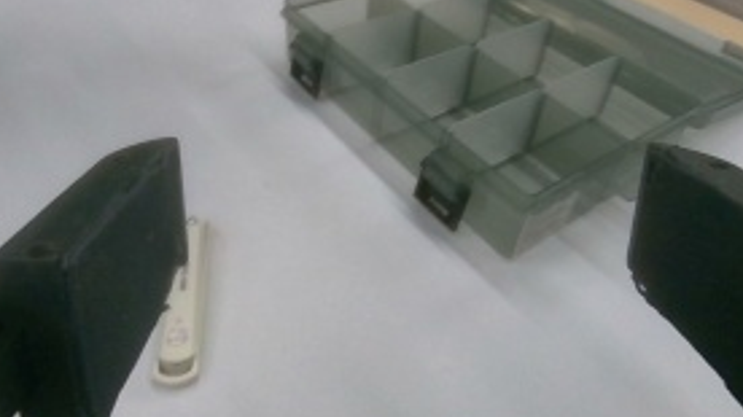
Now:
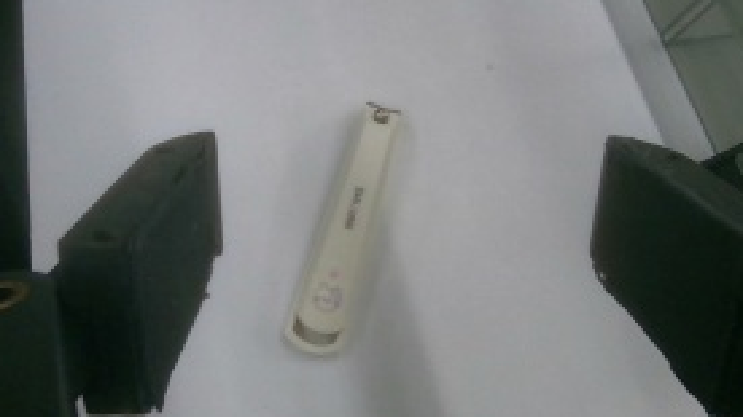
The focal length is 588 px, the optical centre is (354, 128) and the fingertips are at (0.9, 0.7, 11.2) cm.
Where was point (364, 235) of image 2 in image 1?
[195, 294]
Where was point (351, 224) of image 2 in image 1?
[184, 287]
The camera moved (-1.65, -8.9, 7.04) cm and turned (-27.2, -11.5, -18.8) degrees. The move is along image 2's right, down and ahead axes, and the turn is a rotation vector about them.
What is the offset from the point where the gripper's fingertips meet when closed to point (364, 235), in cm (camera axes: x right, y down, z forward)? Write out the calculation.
Same point in image 1: (195, 294)
Lens distortion: small
Corrected for the turn = (195, 294) rotated by (27.2, 11.5, 18.8) degrees = (319, -27)
Shift in y = -27 − 235 = -262 px
Pixels from centre = -27 − 128 = -155 px
Depth = (focal length × move down − pixels from centre × move ahead) / shift = (588 × (-8.9) − (-155) × 7.04) / (-262) = (-5233.2 − (-1091.2)) / (-262) = -4142 / (-262) = 15.8 cm
Right of the camera = (x − centre x) × depth / focal length = (364 − 354) × 15.8 / 588 = 0.3 cm
Down from the camera = (y − centre y) × depth / focal length = (235 − 128) × 15.8 / 588 = 2.9 cm
From the fingertips = (right, down, depth) − fingertips = (0.3, 2.9, 15.8) − (0.9, 0.7, 11.2) = (-0.6, 2.2, 4.6) cm
Would the fingertips close on that exact spot? no
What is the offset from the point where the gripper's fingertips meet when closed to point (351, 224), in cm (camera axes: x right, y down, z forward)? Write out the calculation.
Same point in image 1: (184, 287)
Lens distortion: small
Corrected for the turn = (184, 287) rotated by (27.2, 11.5, 18.8) degrees = (311, -37)
Shift in y = -37 − 224 = -261 px
Pixels from centre = -37 − 128 = -165 px
Depth = (focal length × move down − pixels from centre × move ahead) / shift = (588 × (-8.9) − (-165) × 7.04) / (-261) = (-5233.2 − (-1161.6)) / (-261) = -4071.6 / (-261) = 15.6 cm
Right of the camera = (x − centre x) × depth / focal length = (351 − 354) × 15.6 / 588 = -0.1 cm
Down from the camera = (y − centre y) × depth / focal length = (224 − 128) × 15.6 / 588 = 2.5 cm
From the fingertips = (right, down, depth) − fingertips = (-0.1, 2.5, 15.6) − (0.9, 0.7, 11.2) = (-1.0, 1.8, 4.4) cm
Would the fingertips close on that exact spot? no
